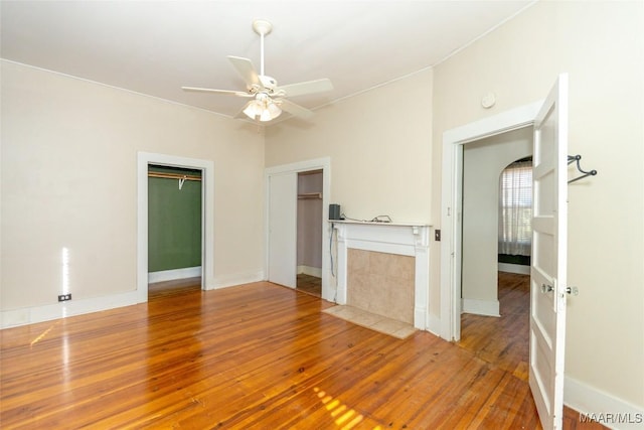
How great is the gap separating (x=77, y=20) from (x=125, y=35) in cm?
35

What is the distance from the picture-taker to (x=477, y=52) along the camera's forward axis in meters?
2.71

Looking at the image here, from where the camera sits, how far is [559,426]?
1.53 m

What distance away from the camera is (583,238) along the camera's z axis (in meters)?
1.95

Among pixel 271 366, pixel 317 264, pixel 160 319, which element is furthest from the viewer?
pixel 317 264

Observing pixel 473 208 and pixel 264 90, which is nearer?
pixel 264 90

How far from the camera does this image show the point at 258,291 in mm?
4832

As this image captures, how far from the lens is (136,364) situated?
2525 mm

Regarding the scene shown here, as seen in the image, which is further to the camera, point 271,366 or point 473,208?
point 473,208

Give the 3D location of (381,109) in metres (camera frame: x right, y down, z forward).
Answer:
(0.79, -1.40, 3.74)

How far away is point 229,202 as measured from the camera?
5.15 metres

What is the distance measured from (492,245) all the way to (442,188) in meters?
1.35

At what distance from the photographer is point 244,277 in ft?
17.5

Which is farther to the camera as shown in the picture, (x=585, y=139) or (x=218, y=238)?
(x=218, y=238)

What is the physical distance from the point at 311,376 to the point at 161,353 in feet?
4.89

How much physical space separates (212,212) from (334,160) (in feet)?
7.56

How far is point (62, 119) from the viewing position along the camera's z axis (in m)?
3.57

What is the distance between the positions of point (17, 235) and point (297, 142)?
384 centimetres

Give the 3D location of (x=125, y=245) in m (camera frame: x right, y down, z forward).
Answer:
(-2.83, 0.43, 4.06)

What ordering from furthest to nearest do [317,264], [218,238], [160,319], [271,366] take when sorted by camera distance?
[317,264], [218,238], [160,319], [271,366]

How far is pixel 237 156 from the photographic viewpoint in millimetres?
5238

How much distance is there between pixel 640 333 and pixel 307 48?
340 cm

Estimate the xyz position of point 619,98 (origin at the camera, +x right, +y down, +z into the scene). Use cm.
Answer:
(189, -74, 180)
